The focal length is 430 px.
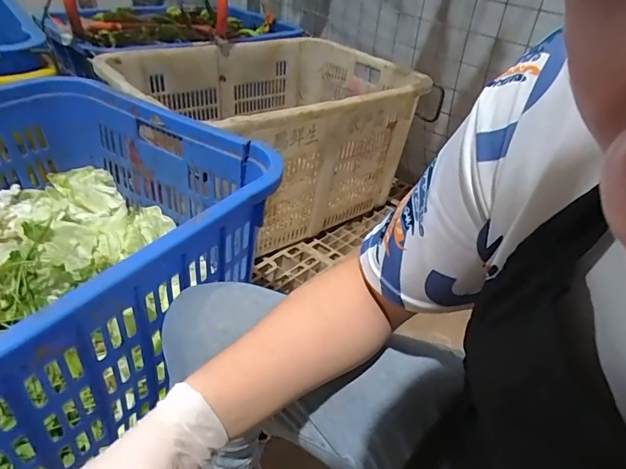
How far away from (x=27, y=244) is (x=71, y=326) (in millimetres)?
344

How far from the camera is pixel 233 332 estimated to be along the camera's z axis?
15.49 inches

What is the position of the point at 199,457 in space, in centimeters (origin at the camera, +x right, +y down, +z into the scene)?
(-7.4, 14.5, 27.5)

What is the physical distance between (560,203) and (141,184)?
67.8 cm

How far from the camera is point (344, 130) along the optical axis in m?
0.916

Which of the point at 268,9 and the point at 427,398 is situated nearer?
the point at 427,398

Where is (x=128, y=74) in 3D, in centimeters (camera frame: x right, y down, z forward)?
(-42.2, -36.4, 97.6)

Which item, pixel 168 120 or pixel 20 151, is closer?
pixel 168 120

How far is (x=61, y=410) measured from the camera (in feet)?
1.308

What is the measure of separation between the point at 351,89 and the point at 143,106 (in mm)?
710

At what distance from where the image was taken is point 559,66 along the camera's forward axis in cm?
22.5

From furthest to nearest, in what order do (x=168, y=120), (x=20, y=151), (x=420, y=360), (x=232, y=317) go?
1. (x=20, y=151)
2. (x=168, y=120)
3. (x=420, y=360)
4. (x=232, y=317)

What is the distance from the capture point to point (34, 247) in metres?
0.616

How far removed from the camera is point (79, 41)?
3.363 feet

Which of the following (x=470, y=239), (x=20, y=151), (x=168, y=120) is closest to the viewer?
(x=470, y=239)

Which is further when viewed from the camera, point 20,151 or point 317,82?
point 317,82

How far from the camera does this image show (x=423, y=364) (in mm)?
439

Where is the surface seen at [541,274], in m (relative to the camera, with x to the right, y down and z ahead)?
(0.120, 0.021, 0.227)

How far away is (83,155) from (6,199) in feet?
0.499

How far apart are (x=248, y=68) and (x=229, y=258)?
2.584 ft

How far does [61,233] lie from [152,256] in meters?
0.356

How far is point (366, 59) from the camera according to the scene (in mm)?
1188

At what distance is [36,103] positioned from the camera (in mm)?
703
